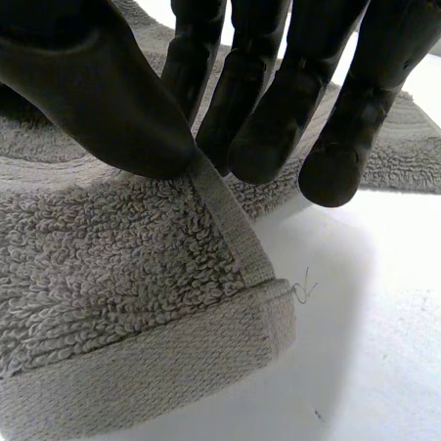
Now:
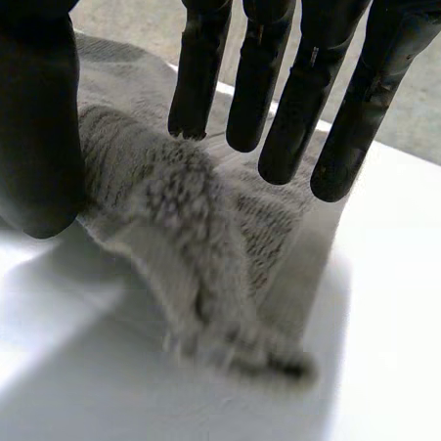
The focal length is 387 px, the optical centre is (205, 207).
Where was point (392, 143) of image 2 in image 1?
out of view
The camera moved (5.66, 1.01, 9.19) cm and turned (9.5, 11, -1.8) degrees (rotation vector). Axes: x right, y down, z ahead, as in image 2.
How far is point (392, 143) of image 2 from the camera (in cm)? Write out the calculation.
In image 1: out of view, so can't triangulate
Estimated depth ≈ 55.6 cm
